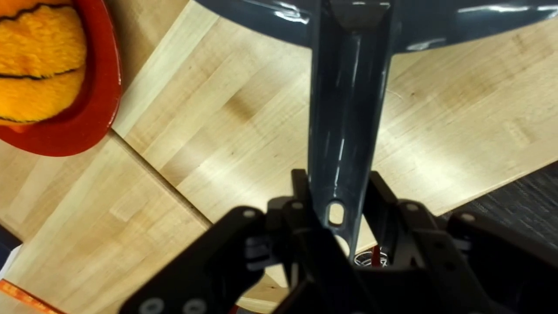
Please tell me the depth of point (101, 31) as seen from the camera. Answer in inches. 10.8 inches
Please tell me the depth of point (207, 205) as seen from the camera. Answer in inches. 14.4 inches
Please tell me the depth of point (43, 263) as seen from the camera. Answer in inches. 20.8 inches
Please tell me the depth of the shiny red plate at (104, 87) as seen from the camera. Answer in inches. 11.9 inches
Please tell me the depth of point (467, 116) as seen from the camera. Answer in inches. 9.7 inches
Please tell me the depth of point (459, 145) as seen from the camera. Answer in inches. 10.1 inches
